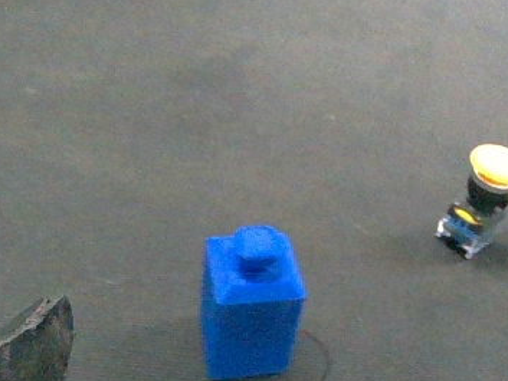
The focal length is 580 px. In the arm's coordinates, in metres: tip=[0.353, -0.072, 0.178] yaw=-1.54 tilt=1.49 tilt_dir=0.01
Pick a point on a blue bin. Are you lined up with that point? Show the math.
Blue bin: pixel (252, 279)
Spot straight below the gripper: below the picture
Gap right in the picture ≈ 0.005 m
Gap up in the picture ≈ 0.143 m
Picture right, in the arm's axes = (cos(yaw), sin(yaw)) = (cos(-1.54), sin(-1.54)) = (0.031, -1.000)
Picture up, in the arm's axes = (-sin(yaw), cos(yaw)) = (1.000, 0.031)
Move = gap right × picture right + gap up × picture up = 0.005 × (0.031, -1.000) + 0.143 × (1.000, 0.031) = (0.143, -0.001) m
Target = tip + move = (0.353, -0.072) + (0.143, -0.001) = (0.496, -0.073) m
Length of the move = √(0.143² + (-0.001)²) = 0.143 m
Lined up (within 0.02 m)? 0.143 ≥ 0.02, so no
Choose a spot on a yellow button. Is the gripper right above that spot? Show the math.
Yellow button: pixel (498, 164)
Spot straight below the gripper: below the picture
Gap right in the picture ≈ 0.169 m
Gap up in the picture ≈ 0.257 m
Picture right, in the arm's axes = (cos(yaw), sin(yaw)) = (cos(-1.54), sin(-1.54)) = (0.031, -1.000)
Picture up, in the arm's axes = (-sin(yaw), cos(yaw)) = (1.000, 0.031)
Move = gap right × picture right + gap up × picture up = 0.169 × (0.031, -1.000) + 0.257 × (1.000, 0.031) = (0.262, -0.161) m
Target = tip + move = (0.353, -0.072) + (0.262, -0.161) = (0.615, -0.233) m
Length of the move = √(0.262² + (-0.161)²) = 0.308 m
Lined up (within 0.02 m)? 0.308 ≥ 0.02, so no
